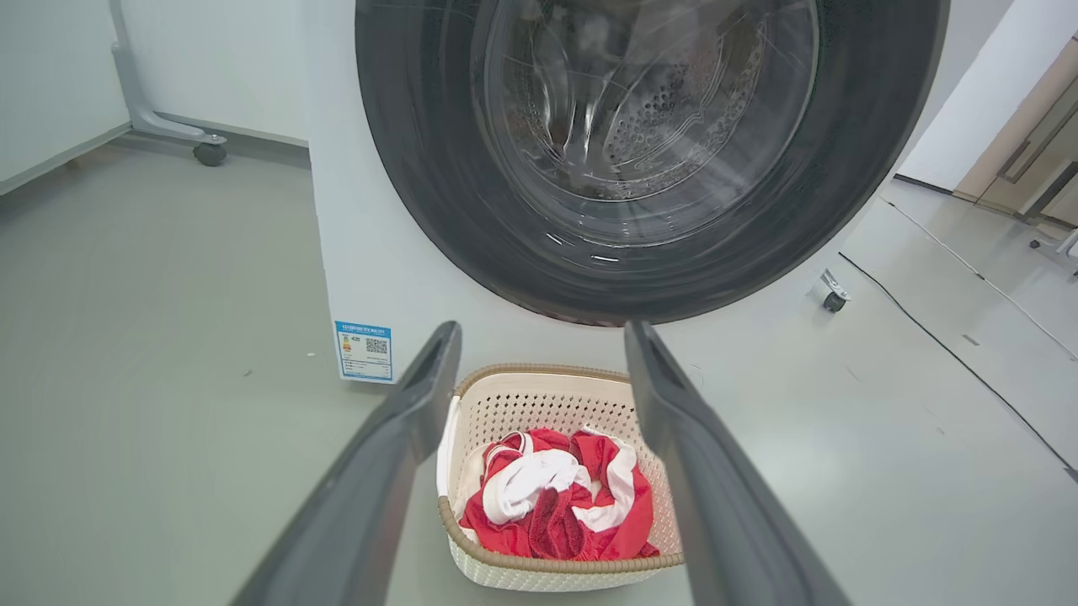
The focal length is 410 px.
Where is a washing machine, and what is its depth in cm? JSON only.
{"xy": [600, 162], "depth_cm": 47.3}
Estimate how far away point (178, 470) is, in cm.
46.4
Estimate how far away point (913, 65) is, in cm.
34.2
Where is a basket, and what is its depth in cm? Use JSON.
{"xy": [518, 396], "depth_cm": 55.4}
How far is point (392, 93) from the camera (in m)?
0.361
